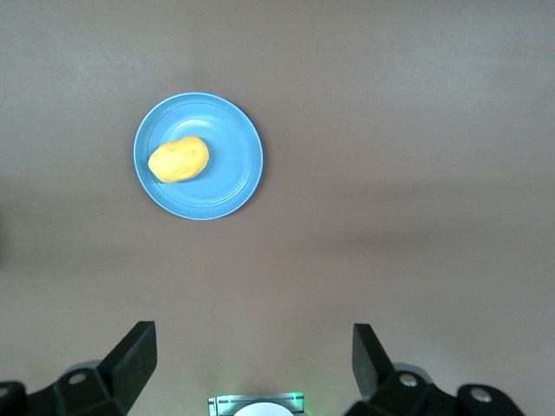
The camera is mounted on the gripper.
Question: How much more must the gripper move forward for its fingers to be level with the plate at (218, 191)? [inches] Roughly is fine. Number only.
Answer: 16

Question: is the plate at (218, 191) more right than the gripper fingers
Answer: Nope.

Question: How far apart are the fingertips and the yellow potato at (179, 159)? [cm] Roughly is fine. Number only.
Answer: 38

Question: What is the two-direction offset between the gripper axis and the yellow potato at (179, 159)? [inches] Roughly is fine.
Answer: left 5 and up 4

